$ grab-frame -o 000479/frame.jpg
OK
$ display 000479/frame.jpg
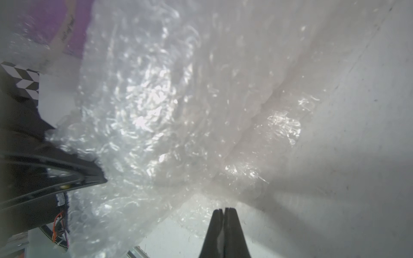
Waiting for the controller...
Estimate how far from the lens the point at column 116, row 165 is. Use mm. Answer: About 89 millimetres from the camera.
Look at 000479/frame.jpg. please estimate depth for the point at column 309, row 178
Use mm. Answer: Its depth is about 90 millimetres.
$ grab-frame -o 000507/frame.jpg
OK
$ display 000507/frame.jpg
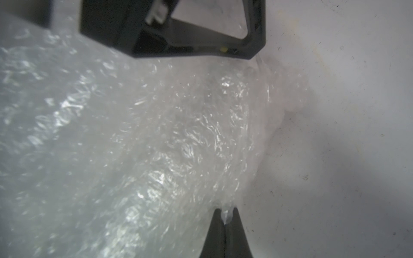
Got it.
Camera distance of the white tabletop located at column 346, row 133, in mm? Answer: It's 147 millimetres away.
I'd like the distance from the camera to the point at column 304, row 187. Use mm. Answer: The point at column 304, row 187 sits about 140 millimetres away.
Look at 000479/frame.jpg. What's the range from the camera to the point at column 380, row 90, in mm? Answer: It's 76 millimetres away.
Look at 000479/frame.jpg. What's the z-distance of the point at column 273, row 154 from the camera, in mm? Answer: It's roughly 101 millimetres from the lens.
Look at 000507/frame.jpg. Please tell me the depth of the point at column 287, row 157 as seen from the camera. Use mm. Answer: 144 millimetres or so.
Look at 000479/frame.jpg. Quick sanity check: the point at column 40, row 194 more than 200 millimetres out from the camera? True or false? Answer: False.
